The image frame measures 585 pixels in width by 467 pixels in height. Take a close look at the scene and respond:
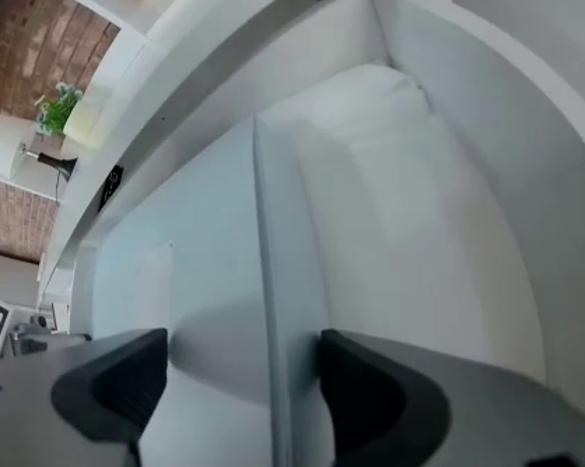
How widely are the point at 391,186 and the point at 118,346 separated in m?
0.156

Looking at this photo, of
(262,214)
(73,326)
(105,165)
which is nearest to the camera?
(262,214)

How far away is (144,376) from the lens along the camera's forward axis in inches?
2.21

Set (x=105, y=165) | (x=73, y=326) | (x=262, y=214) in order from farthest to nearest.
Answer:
(x=73, y=326) → (x=105, y=165) → (x=262, y=214)

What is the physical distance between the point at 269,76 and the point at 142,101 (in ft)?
0.300

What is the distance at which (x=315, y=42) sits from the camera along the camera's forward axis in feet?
0.390

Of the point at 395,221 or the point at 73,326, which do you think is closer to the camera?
the point at 395,221

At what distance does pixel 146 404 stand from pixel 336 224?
13.6 cm

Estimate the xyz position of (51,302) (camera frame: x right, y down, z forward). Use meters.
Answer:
(-2.017, 0.645, 1.029)

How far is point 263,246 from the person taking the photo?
0.281ft

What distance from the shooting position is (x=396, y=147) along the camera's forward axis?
13.1 centimetres

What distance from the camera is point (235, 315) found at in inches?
3.22

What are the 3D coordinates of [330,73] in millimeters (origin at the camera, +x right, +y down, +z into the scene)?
(35, -122, 143)

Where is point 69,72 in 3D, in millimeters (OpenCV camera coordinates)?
(-713, -565, 344)

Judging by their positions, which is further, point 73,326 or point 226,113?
point 73,326

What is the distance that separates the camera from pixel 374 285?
0.121m

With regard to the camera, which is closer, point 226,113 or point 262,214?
point 262,214

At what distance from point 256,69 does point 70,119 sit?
631 mm

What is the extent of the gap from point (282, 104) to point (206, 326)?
16.1cm

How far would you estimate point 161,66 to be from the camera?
73 millimetres

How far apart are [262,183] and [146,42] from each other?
0.674 meters

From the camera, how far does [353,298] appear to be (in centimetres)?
12.4

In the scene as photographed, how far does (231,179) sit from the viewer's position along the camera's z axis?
101mm
